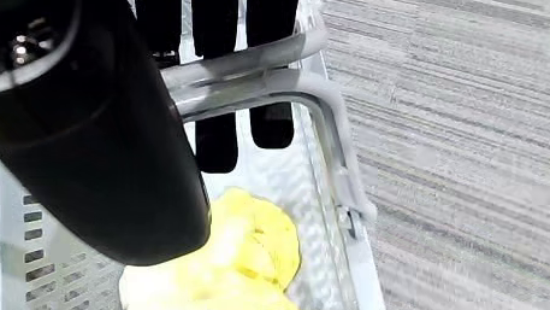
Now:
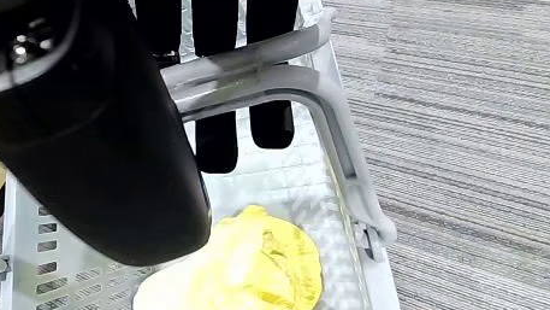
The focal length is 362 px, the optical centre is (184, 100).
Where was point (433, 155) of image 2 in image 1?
[444, 166]
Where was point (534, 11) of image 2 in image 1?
out of view
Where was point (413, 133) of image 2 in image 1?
[426, 142]
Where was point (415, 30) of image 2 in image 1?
[439, 38]
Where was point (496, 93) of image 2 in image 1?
[513, 110]
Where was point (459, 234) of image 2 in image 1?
[461, 246]
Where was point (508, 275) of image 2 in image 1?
[505, 291]
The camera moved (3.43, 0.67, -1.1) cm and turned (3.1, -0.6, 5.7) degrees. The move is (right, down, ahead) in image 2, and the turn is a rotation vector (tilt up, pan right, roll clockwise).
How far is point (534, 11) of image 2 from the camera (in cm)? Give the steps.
Same point in image 1: out of view, so can't triangulate
Depth ≈ 70.9 cm
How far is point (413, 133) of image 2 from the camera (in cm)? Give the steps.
Same point in image 1: (426, 142)
Lens distortion: small
Without the rotation = (426, 142) rotated by (-3.1, 0.6, -5.7) degrees = (437, 137)
Shift in x = 437 - 413 = 24 px
Pixels from centre = 437 - 184 = 253 px
Depth = (focal length × move right - pixels from centre × move ahead) / shift = (362 × 3.43 - 253 × (-1.1)) / 24 = (1241.66 - (-278.3)) / 24 = 1519.96 / 24 = 63.3 cm
